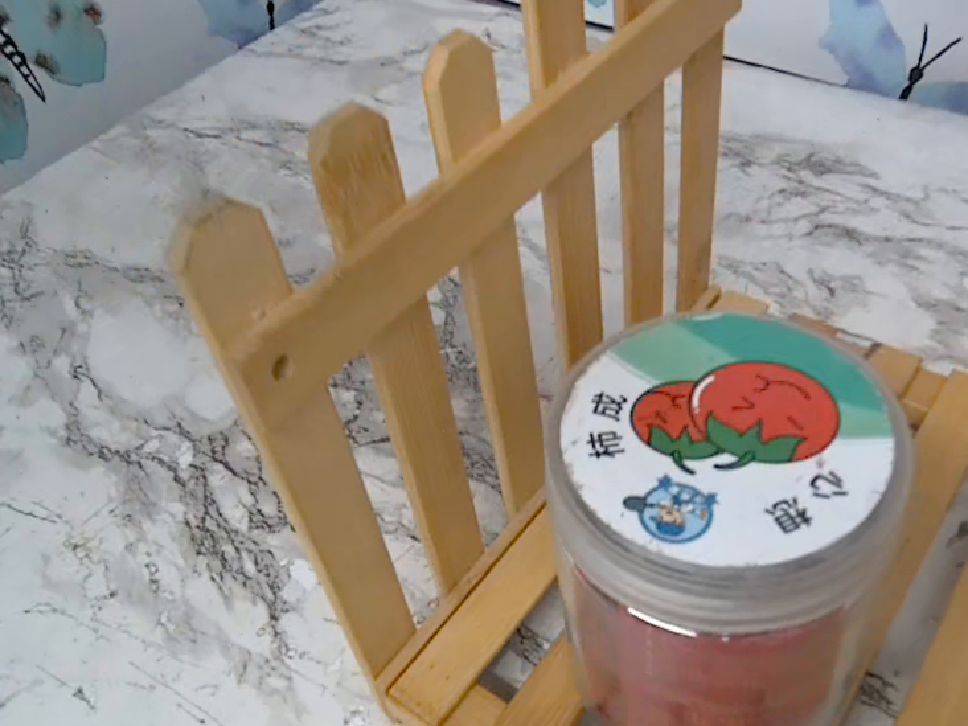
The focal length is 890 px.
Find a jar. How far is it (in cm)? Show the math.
Position in the image: (729, 438)
Edge pixels: (551, 511), (878, 580)
Size in pixels = √((878 − 551)² + (580 − 511)²) = 334 px
True size ≈ 7.0 cm
Distance from the camera = focal length × true size ÷ size in pixels = 890 × 7.0 ÷ 334 = 18.7 cm
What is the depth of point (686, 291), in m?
0.359
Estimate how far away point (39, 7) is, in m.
0.567
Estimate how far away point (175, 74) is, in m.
0.652
